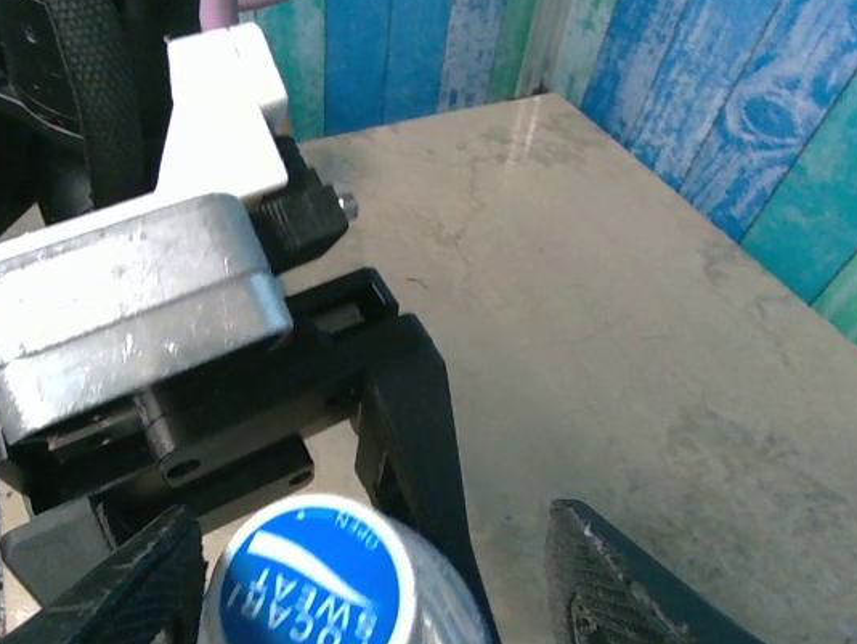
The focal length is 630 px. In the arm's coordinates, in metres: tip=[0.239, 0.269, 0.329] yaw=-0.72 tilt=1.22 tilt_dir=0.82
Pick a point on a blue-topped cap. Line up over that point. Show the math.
Blue-topped cap: pixel (315, 622)
Where the gripper would land: (375, 535)
Error right in the image ≈ -0.009 m
Error up in the image ≈ -0.014 m
Image right, in the arm's axes = (cos(yaw), sin(yaw)) = (cos(-0.72), sin(-0.72)) = (0.752, -0.659)
Image up, in the arm's axes = (-sin(yaw), cos(yaw)) = (0.659, 0.752)
Move = error right × image right + error up × image up = -0.009 × (0.752, -0.659) + (-0.014) × (0.659, 0.752) = (-0.016, -0.005) m
Target = tip + move = (0.239, 0.269) + (-0.016, -0.005) = (0.223, 0.264) m
Length of the move = √((-0.016)² + (-0.005)²) = 0.017 m
Lined up before the move (within 0.02 m)? 0.017 < 0.02, so yes
